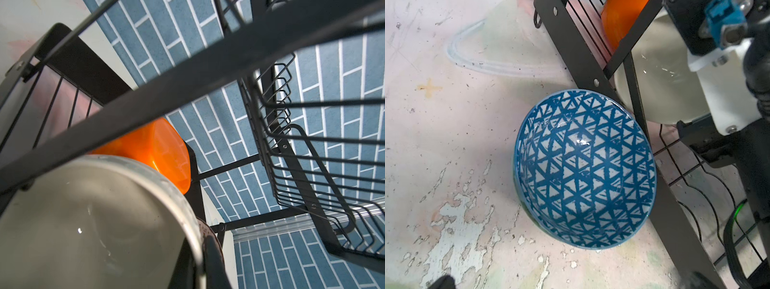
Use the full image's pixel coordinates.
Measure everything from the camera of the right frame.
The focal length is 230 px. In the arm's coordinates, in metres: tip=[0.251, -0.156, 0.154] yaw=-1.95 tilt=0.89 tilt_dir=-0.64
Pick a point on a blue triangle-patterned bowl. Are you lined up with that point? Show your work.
Blue triangle-patterned bowl: at (585, 169)
Going straight down, the gripper lands at: (519, 265)
Gap right in the image ~ 0.052 m
Gap up in the image ~ 0.079 m
Image right, in the arm's axes = (cos(yaw), sin(yaw)) = (cos(-1.95), sin(-1.95)) = (-0.370, -0.929)
Image up, in the arm's axes = (-sin(yaw), cos(yaw)) = (0.929, -0.370)
Move = gap right * image right + gap up * image up = 0.052 * (-0.370, -0.929) + 0.079 * (0.929, -0.370) = (0.054, -0.078) m
Target = tip + move = (0.251, -0.156) + (0.054, -0.078) = (0.305, -0.234) m
Distance to move = sqrt(0.054**2 + (-0.078)**2) = 0.095 m
Lined up (within 0.02 m)? 0.095 >= 0.02, so no
